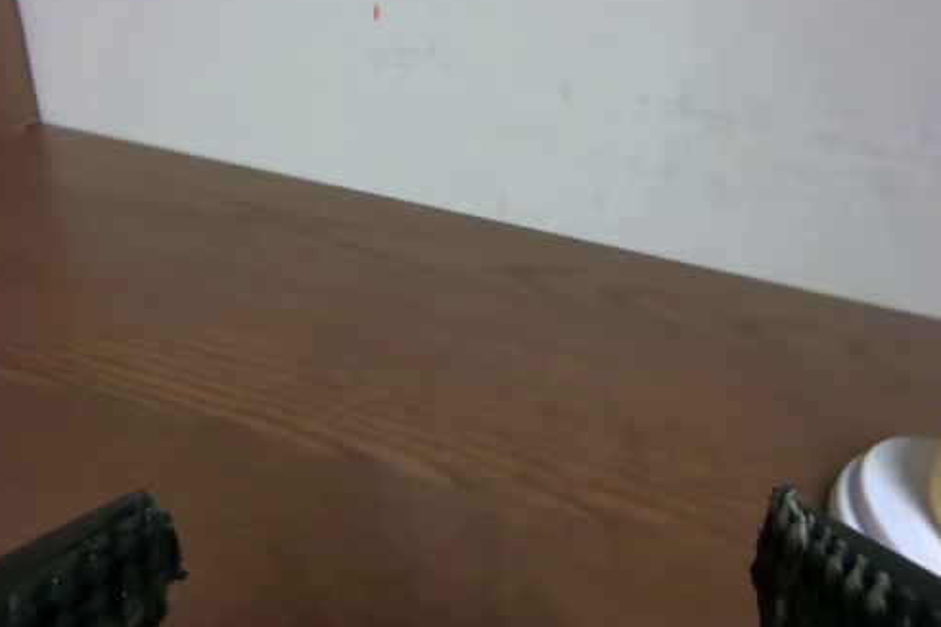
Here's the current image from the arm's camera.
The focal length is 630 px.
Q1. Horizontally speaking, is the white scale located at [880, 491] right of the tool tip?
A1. yes

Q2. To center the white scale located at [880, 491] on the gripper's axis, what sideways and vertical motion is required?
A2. right 0.205 m; down 0.142 m

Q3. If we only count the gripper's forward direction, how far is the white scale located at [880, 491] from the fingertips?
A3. 0.168 m

